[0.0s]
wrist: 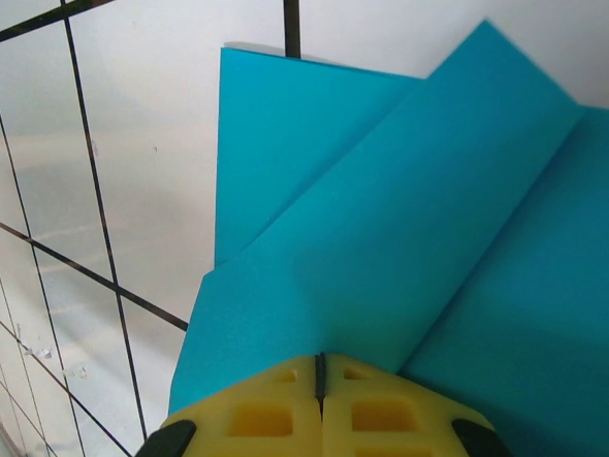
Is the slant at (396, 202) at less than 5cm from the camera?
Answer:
No.
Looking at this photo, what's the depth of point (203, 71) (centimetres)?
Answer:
9.7cm.
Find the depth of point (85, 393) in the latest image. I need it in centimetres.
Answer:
23.4cm.
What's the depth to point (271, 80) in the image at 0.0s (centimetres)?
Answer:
8.3cm.
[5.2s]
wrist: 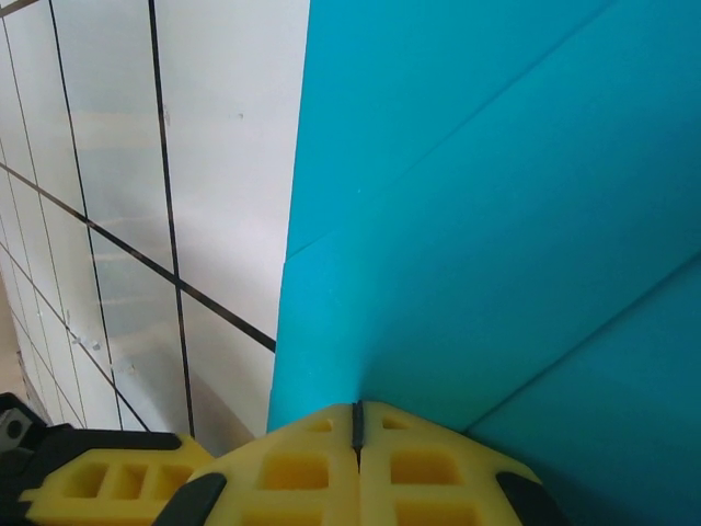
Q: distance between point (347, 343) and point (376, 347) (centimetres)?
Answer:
0.8cm.
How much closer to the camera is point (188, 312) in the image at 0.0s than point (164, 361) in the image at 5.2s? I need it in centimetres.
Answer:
4.9cm.
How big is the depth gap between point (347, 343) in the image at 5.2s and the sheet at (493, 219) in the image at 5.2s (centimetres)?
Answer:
2.8cm.
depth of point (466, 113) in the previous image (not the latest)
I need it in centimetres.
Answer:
6.0cm.
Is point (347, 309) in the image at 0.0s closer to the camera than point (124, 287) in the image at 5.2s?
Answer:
Yes.
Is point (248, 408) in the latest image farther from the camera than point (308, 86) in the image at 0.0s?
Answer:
Yes.
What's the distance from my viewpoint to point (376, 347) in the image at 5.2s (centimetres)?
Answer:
8.7cm.
